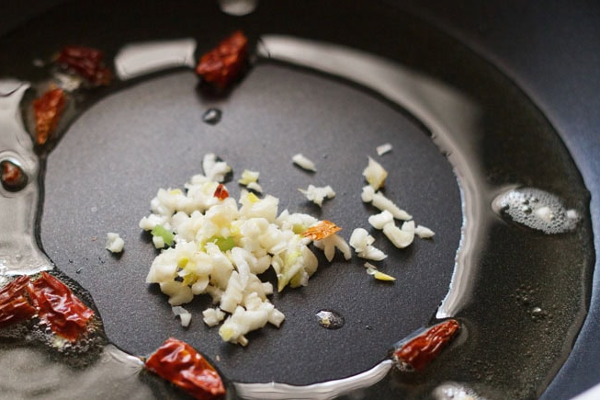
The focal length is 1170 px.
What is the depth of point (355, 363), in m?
0.291
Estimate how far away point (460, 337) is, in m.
0.297
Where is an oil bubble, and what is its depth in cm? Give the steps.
Pixel: (536, 211)
Edges: (494, 199), (578, 222)
Span in pixels = sqrt((578 - 494)**2 + (222 - 199)**2) = 87 px
True span ~ 2.4 cm
Depth = focal length * true span / span in pixels = 1170 * 2.4 / 87 = 32.3 cm
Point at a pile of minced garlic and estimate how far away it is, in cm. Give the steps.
Pixel: (242, 247)
Edges: (156, 247), (415, 234)
Span in pixels = sqrt((415 - 156)**2 + (247 - 234)**2) = 259 px
True span ~ 6.7 cm
Depth = focal length * true span / span in pixels = 1170 * 6.7 / 259 = 30.3 cm
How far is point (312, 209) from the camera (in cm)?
32.3
